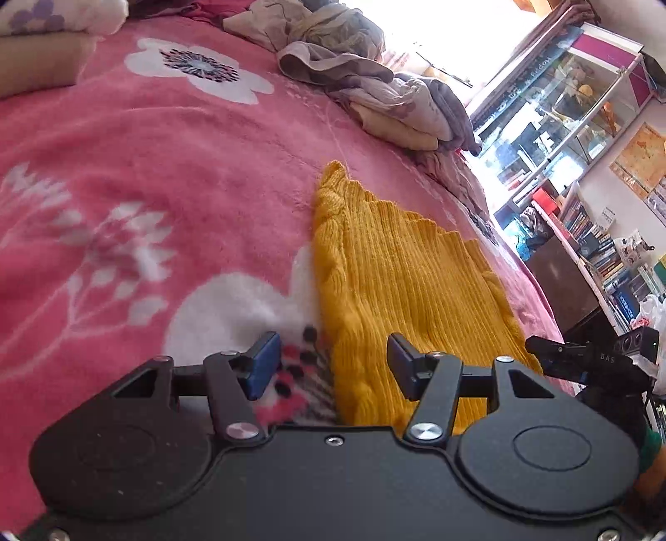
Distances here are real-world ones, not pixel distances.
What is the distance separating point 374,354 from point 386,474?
0.117m

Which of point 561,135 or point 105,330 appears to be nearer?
point 105,330

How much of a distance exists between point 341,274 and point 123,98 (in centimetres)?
22.8

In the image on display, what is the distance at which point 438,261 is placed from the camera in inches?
11.31

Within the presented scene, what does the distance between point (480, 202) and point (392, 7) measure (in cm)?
290.3

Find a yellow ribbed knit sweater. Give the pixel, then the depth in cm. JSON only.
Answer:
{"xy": [400, 283], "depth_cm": 23.0}

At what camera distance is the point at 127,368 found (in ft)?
0.318

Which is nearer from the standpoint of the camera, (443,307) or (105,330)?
(105,330)

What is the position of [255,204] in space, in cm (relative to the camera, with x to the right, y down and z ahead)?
(-5.4, -4.3, 20.2)

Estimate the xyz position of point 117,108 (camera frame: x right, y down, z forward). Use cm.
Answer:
(-16.7, -12.3, 17.1)

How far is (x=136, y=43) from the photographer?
0.852 feet

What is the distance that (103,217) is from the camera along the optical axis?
0.123 metres

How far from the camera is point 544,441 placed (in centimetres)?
4.8

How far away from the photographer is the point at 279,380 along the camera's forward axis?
0.139 meters

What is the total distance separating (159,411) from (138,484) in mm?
23

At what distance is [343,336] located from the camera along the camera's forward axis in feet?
0.525

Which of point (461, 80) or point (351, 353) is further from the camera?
point (461, 80)

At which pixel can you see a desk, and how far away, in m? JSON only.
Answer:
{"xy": [563, 283], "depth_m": 1.001}

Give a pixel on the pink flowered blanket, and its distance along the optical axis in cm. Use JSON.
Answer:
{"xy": [146, 167], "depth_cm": 15.9}

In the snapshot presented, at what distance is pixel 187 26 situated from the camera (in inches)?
16.88
